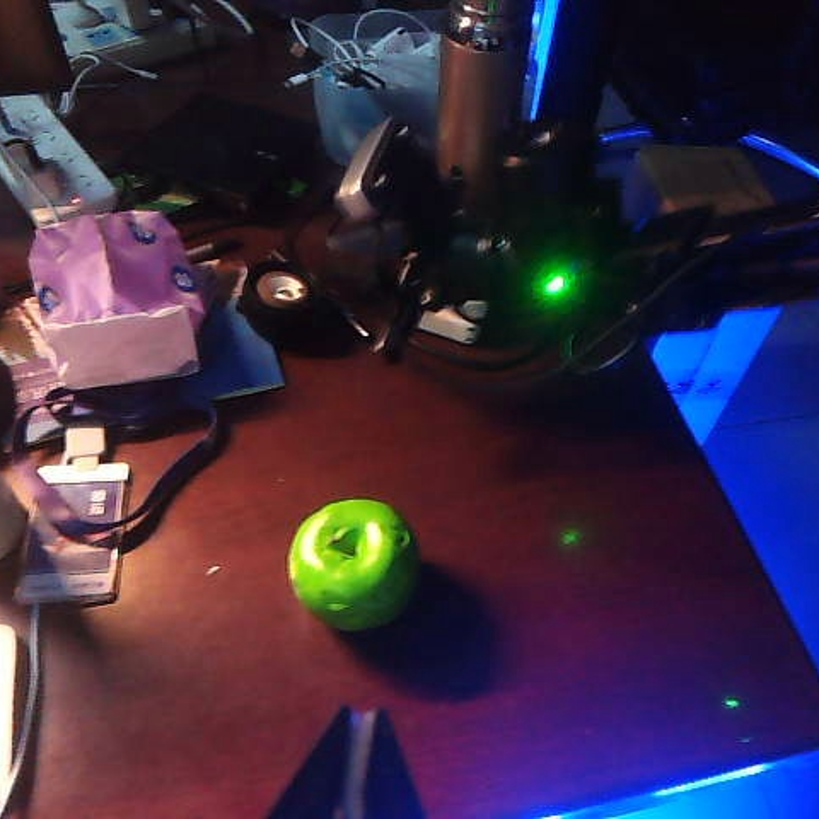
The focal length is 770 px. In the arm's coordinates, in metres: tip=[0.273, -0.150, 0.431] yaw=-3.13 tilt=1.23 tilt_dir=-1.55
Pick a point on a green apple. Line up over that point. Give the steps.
Green apple: at (355, 550)
Spot straight below the gripper: below the picture
Offset right in the picture: about -0.042 m
Offset up in the picture: about 0.213 m
Picture right, in the arm's axes = (cos(yaw), sin(yaw)) = (cos(-3.13), sin(-3.13)) = (-1.000, -0.012)
Picture up, in the arm's axes = (-sin(yaw), cos(yaw)) = (0.012, -1.000)
Move = offset right * picture right + offset up * picture up = -0.042 * (-1.000, -0.012) + 0.213 * (0.012, -1.000) = (0.045, -0.212) m
Target = tip + move = (0.273, -0.150) + (0.045, -0.212) = (0.318, -0.362) m
Length of the move = sqrt(0.045^2 + (-0.212)^2) = 0.217 m
Lined up to begin with (within 0.02 m)? 0.217 >= 0.02, so no
